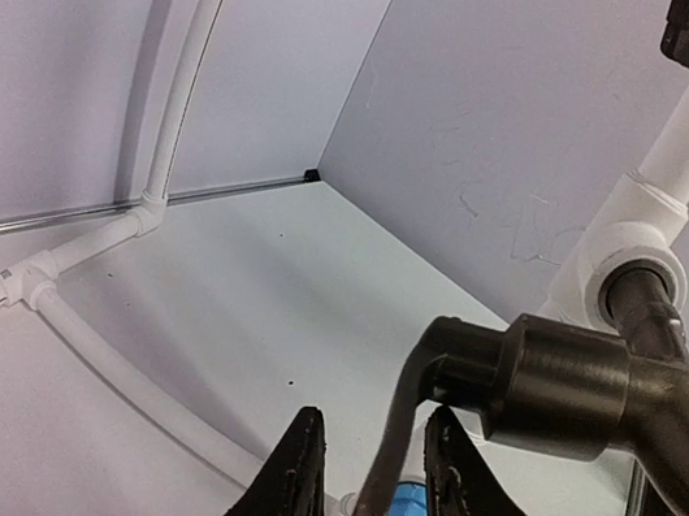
left or right for the black faucet at 586,380 right
Which way should the end effector shift to line up with the blue faucet at 411,498, left or right? right
How far does the hand have to reach forward to get level with the blue faucet at 411,498? about 3.4 centimeters
